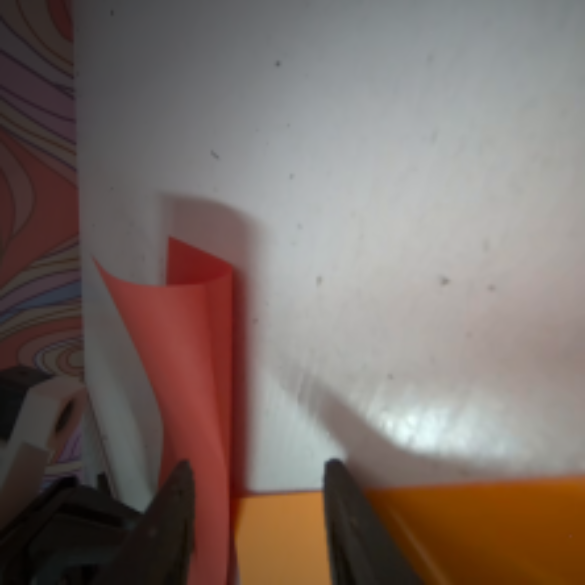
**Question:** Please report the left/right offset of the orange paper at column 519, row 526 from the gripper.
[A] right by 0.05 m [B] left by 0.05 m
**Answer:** A

